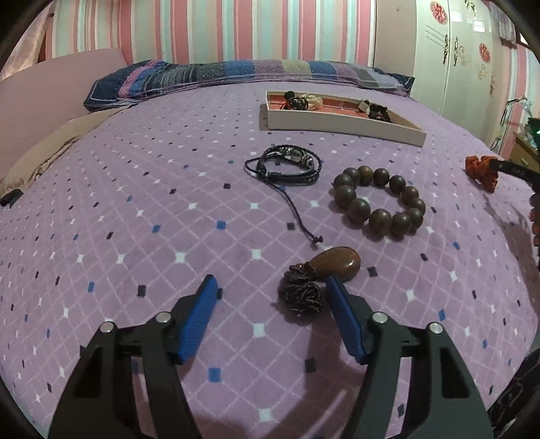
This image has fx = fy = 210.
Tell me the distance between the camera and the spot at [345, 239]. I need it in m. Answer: 0.149
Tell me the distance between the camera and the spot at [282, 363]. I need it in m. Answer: 0.093
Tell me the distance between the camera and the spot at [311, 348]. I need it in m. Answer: 0.099
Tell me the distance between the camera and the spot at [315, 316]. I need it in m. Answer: 0.112
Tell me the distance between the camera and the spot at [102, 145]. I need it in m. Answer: 0.346
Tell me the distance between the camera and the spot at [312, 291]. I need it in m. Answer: 0.109
